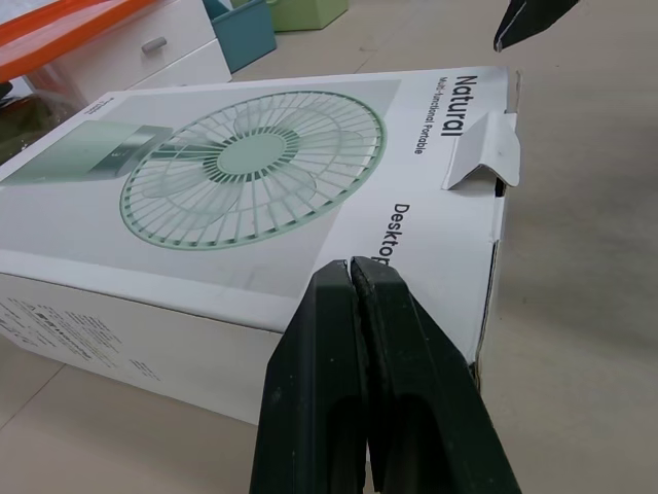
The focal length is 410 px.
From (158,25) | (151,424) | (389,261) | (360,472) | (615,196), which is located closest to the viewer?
(360,472)

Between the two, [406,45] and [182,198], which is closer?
[182,198]

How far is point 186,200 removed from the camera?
151 millimetres

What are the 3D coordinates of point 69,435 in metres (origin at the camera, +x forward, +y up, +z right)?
(0.182, -0.087, -0.120)

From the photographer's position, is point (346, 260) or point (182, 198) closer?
point (346, 260)

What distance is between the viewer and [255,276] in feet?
0.376

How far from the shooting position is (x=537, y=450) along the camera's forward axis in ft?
0.464

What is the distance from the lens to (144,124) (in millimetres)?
211

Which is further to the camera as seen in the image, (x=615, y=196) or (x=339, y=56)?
(x=339, y=56)

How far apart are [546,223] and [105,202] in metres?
0.214

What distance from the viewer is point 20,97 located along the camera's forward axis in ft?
1.303

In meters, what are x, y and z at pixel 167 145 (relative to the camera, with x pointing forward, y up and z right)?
(0.186, 0.047, -0.076)

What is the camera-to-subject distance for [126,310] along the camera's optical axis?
12.6cm

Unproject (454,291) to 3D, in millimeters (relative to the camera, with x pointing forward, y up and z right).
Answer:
(99, -11, 30)

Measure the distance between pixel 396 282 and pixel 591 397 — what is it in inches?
4.68

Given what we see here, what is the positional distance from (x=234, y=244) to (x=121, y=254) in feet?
0.136

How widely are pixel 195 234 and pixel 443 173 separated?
0.085 meters

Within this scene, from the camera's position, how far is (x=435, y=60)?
394mm

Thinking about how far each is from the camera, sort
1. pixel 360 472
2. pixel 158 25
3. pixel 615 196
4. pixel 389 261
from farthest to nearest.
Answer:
pixel 158 25, pixel 615 196, pixel 389 261, pixel 360 472

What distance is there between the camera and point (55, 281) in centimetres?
13.4

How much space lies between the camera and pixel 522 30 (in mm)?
167

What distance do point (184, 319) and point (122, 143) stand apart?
0.414ft

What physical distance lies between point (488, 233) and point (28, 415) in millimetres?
226
